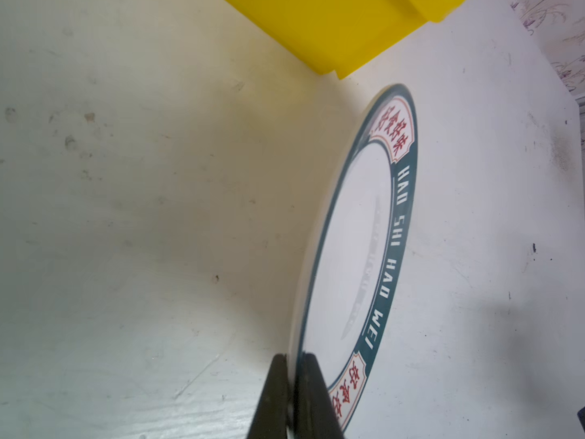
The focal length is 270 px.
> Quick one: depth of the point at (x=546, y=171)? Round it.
45cm
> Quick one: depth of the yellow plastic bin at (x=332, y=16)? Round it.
15cm
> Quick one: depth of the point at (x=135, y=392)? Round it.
13cm
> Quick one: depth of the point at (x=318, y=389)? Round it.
7cm
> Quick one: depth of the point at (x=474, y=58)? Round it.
34cm
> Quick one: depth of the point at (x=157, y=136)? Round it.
14cm
